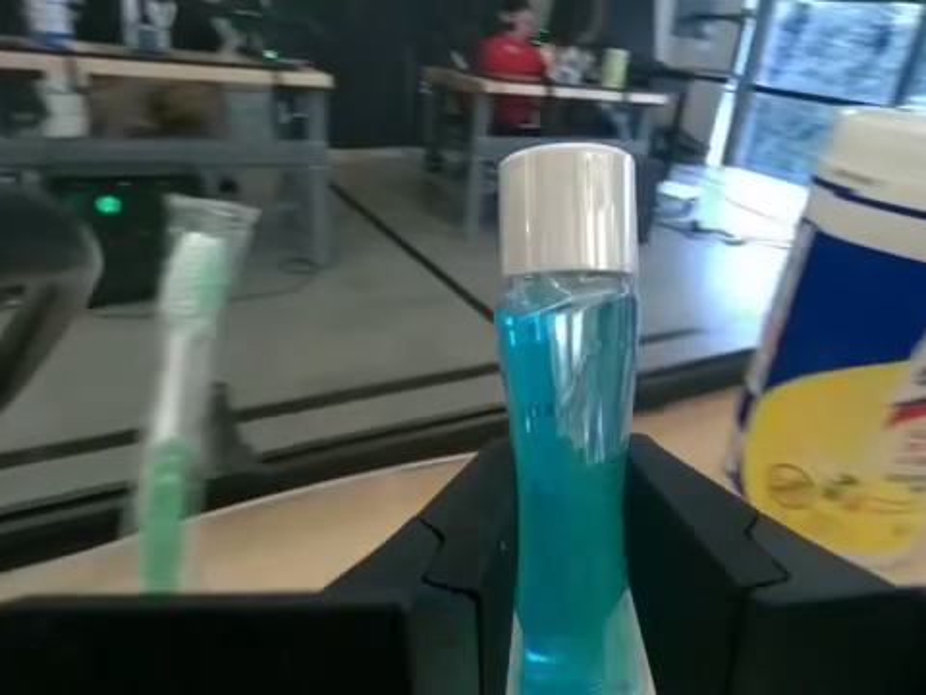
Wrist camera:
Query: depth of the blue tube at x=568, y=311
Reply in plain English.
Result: Relative to the camera, the blue tube at x=568, y=311 sits at a depth of 9.2 centimeters.
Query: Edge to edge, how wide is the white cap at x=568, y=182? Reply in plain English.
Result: The white cap at x=568, y=182 is approximately 2.1 centimeters in width.
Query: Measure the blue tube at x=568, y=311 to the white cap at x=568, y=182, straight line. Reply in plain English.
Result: The blue tube at x=568, y=311 and the white cap at x=568, y=182 sit about 2.0 centimeters from each other.
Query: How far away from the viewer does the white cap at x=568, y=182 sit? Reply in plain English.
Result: The distance between the lens and the white cap at x=568, y=182 is 9.4 centimeters.
